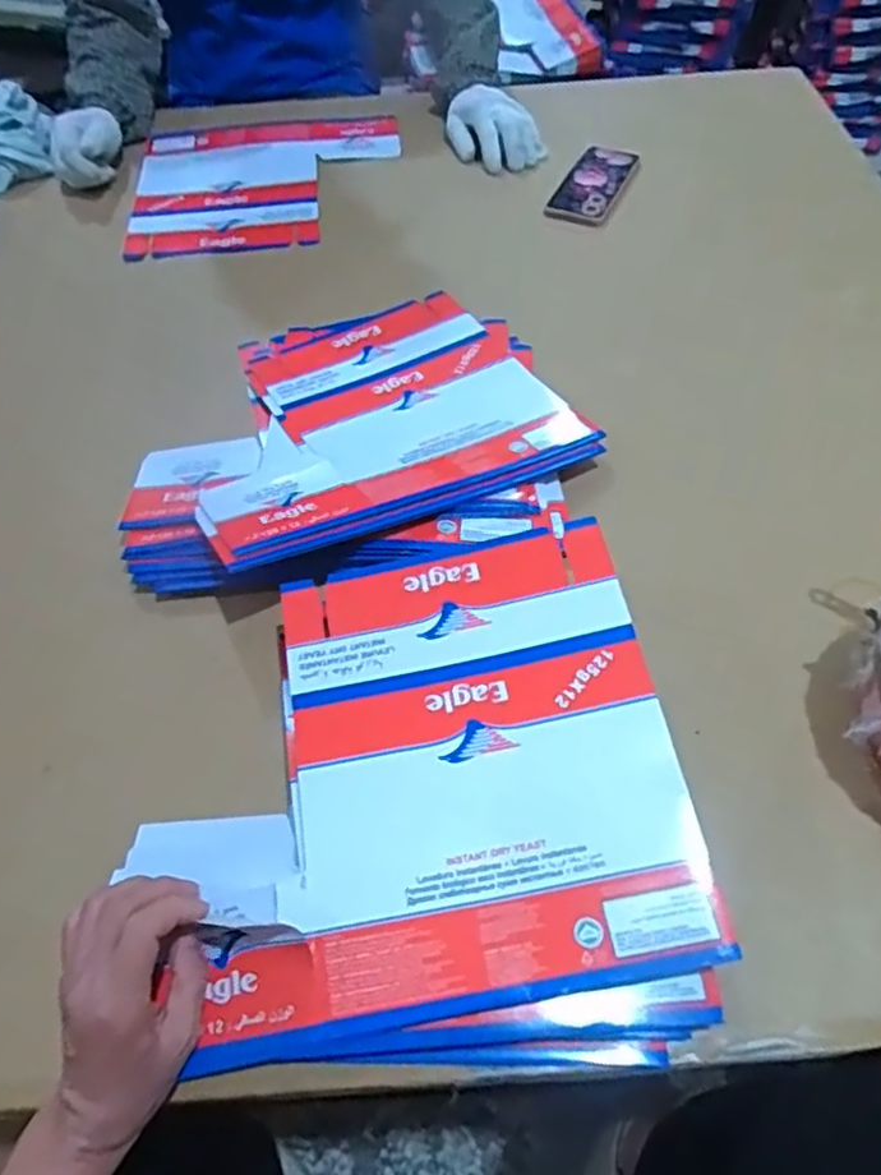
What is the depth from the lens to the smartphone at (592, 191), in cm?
94.4
